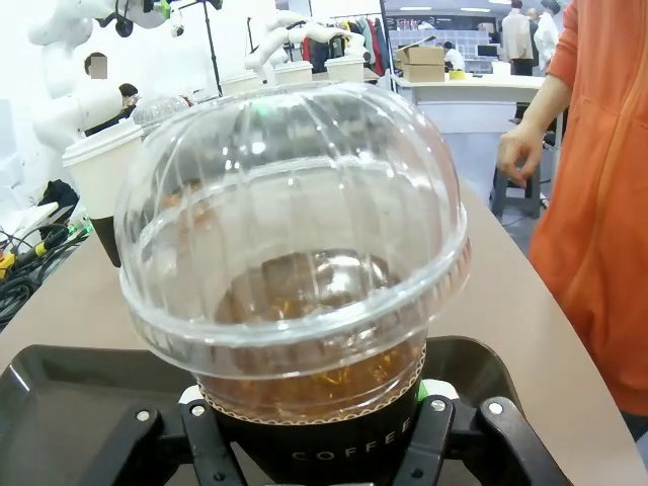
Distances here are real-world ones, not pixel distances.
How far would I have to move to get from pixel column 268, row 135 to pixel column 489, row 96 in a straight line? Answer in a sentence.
The Euclidean distance from pixel column 268, row 135 to pixel column 489, row 96 measures 198.2 cm.
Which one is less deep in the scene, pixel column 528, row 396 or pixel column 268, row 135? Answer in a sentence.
In the comparison between pixel column 528, row 396 and pixel column 268, row 135, the closer to the camera is pixel column 268, row 135.
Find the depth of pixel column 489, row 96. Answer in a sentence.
Relative to the camera, pixel column 489, row 96 sits at a depth of 167.7 cm.
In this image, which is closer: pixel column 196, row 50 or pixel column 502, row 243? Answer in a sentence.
Depth-wise, of pixel column 196, row 50 and pixel column 502, row 243, the nearer is pixel column 502, row 243.
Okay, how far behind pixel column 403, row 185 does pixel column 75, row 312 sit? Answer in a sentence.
Pixel column 75, row 312 is more remote from the camera than pixel column 403, row 185 by 25.8 cm.
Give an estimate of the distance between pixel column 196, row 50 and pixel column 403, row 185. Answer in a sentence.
The estimated distance from pixel column 403, row 185 to pixel column 196, row 50 is 285.3 cm.
